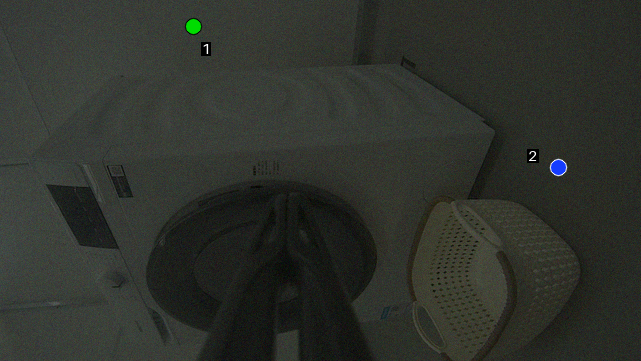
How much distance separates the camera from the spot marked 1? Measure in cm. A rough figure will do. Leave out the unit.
78
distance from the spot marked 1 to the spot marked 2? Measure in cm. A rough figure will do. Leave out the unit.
84
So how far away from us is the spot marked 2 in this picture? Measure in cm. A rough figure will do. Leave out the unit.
39
